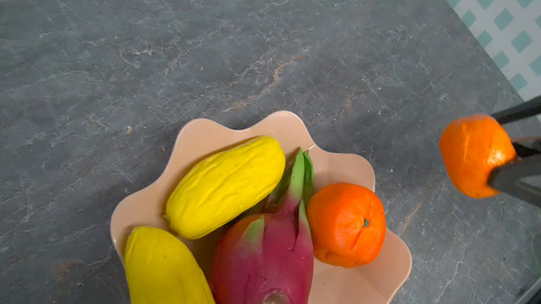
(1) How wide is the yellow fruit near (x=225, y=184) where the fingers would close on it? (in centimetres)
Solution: approx. 5.2 cm
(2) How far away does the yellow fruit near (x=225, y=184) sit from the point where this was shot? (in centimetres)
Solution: approx. 23.3 cm
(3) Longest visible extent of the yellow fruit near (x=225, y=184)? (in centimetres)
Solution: approx. 11.5 cm
